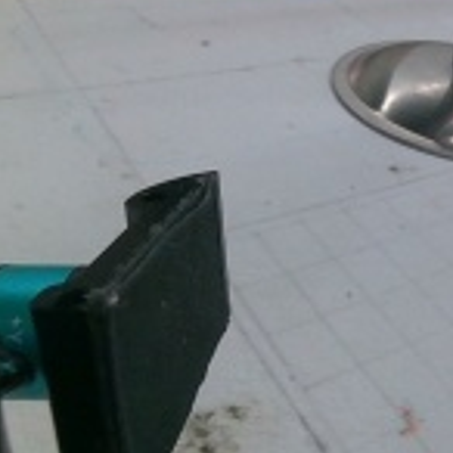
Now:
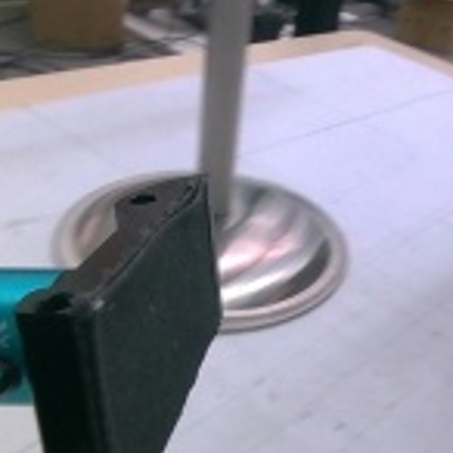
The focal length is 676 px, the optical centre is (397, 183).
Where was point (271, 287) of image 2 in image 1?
out of view
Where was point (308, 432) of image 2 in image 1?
out of view
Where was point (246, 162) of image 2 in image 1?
out of view
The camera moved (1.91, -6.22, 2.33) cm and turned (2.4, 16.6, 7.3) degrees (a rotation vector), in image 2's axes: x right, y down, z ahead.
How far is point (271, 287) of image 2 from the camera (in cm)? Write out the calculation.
Match in image 1: out of view, so can't triangulate
Depth: about 33.3 cm
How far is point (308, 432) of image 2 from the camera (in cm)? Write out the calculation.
Match in image 1: out of view, so can't triangulate
Depth: about 26.4 cm
